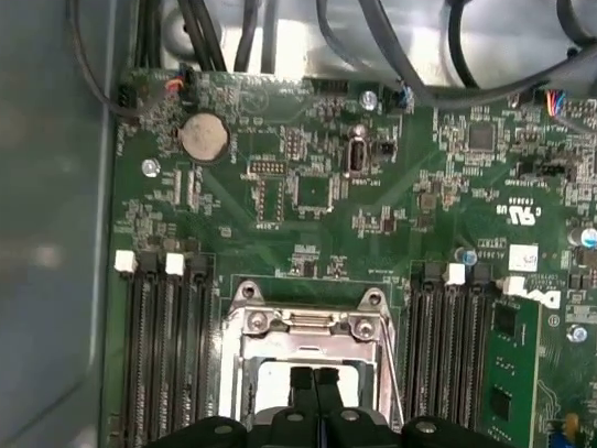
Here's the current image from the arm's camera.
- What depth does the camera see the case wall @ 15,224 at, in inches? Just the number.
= 4.9
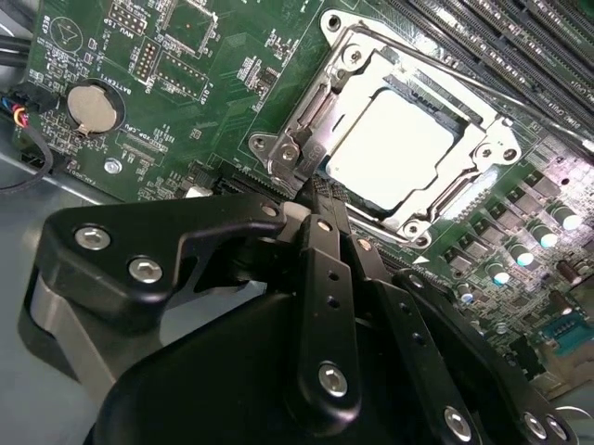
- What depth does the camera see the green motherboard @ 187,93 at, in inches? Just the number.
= 5.9
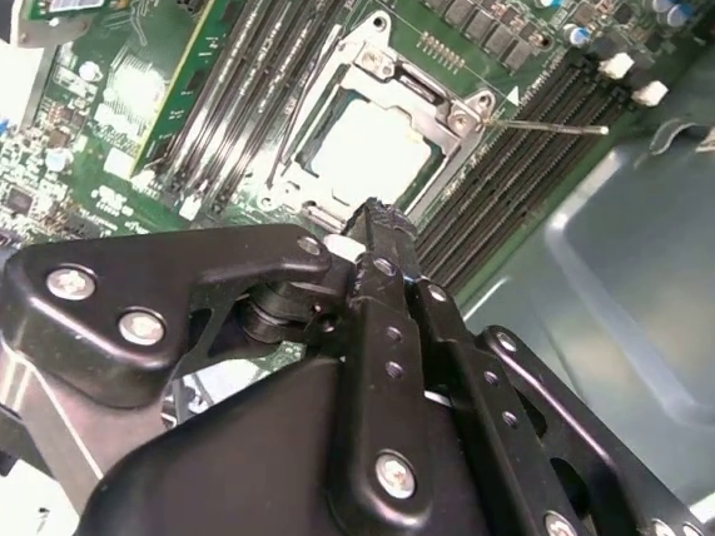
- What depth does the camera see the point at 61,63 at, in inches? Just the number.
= 8.0
